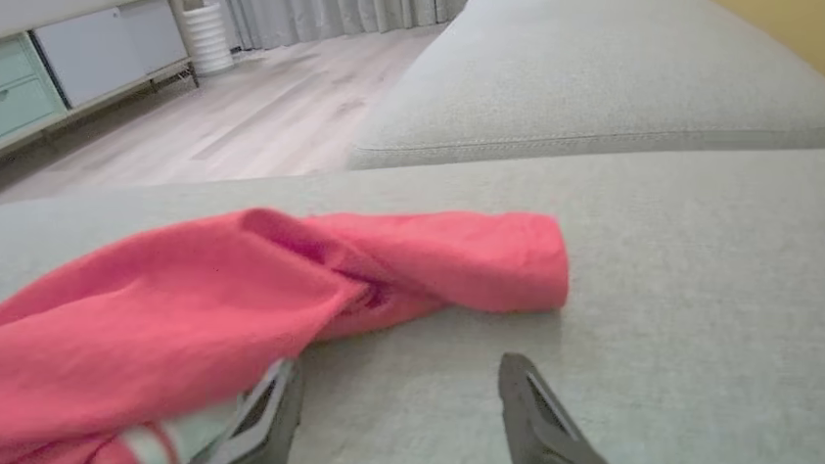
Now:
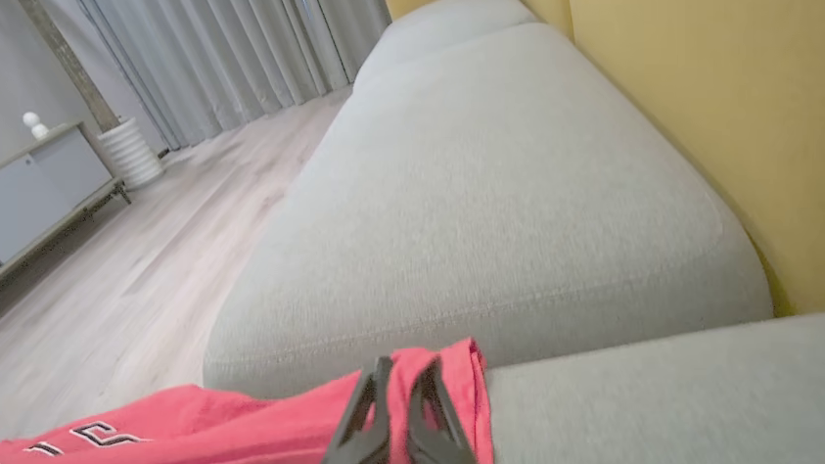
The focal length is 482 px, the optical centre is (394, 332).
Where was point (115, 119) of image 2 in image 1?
[201, 1]
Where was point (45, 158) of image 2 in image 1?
[131, 16]
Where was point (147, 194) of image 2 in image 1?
[216, 82]
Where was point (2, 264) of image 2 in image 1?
[72, 108]
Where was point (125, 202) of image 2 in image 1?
[193, 85]
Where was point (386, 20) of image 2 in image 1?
out of view
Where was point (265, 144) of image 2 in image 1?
[344, 59]
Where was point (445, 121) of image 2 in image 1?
[591, 16]
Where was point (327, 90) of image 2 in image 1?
[413, 24]
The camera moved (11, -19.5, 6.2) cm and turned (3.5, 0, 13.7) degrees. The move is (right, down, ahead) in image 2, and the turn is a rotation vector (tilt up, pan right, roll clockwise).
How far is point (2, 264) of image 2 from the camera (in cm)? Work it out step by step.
In image 1: (72, 108)
Lens distortion: too large to triangulate
Depth by eye ≈ 199.6 cm
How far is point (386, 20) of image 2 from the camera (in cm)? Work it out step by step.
In image 1: out of view, so can't triangulate
Depth by eye ≈ 293.2 cm
